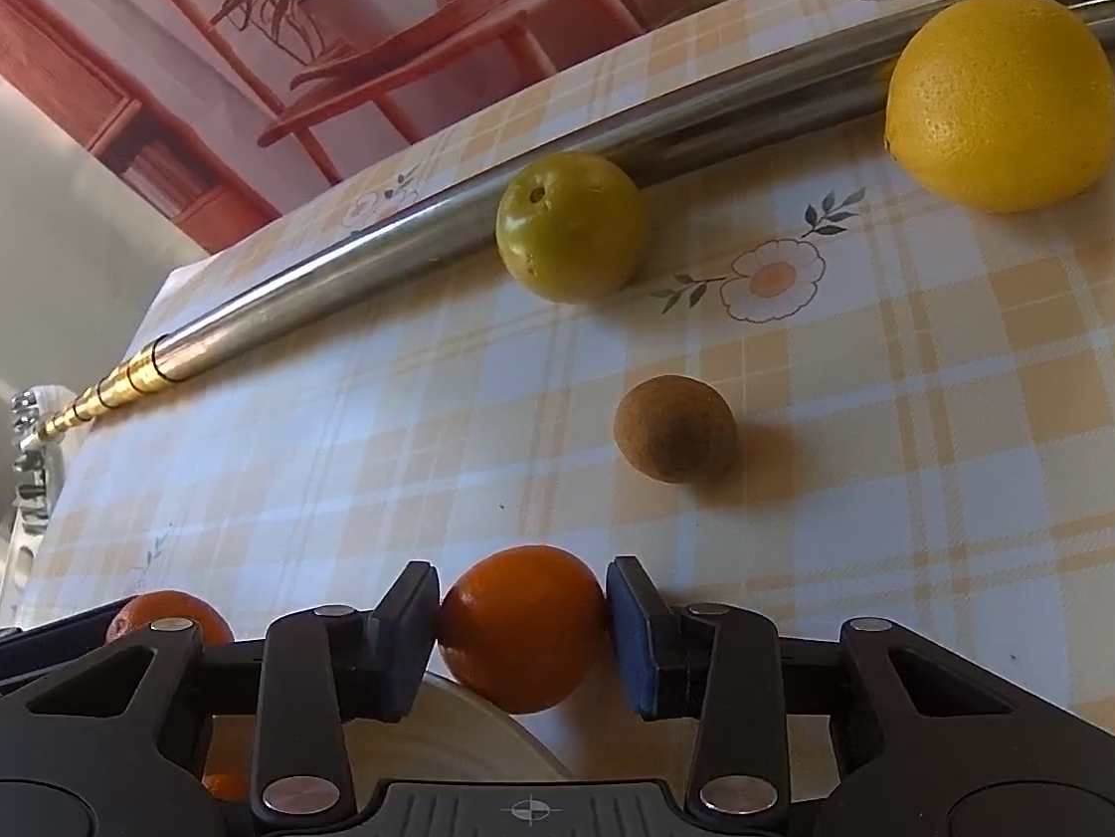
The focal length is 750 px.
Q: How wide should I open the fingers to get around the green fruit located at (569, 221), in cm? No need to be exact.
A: About 5 cm.
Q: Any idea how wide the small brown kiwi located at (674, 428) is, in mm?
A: About 30 mm.
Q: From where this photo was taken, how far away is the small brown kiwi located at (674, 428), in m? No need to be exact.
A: About 0.17 m.
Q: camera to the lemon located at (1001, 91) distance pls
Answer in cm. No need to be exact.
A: About 13 cm.
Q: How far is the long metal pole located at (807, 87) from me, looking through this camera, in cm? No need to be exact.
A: About 20 cm.
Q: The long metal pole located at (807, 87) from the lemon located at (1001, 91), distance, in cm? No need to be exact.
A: About 8 cm.
